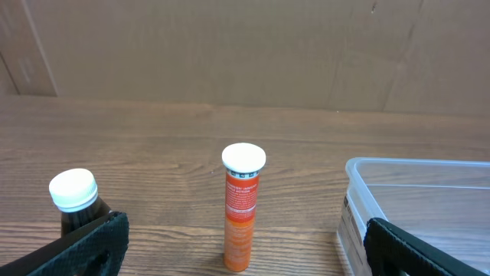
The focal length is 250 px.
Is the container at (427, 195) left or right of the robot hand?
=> right
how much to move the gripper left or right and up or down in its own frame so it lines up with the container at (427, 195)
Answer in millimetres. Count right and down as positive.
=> 206, 108
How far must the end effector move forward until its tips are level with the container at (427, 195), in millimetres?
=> 152
